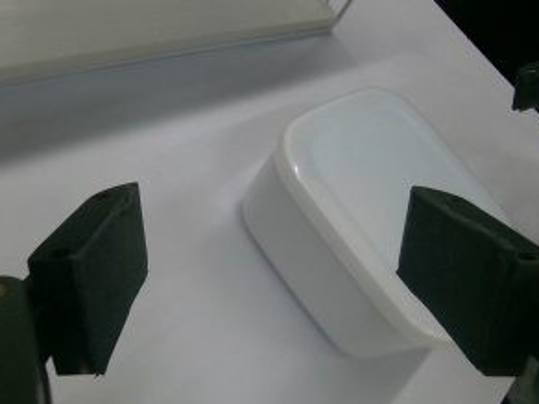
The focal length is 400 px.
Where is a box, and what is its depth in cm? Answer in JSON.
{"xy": [359, 216], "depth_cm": 17.5}
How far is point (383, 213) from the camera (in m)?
0.182
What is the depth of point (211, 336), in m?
0.191
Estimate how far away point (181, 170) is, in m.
0.228
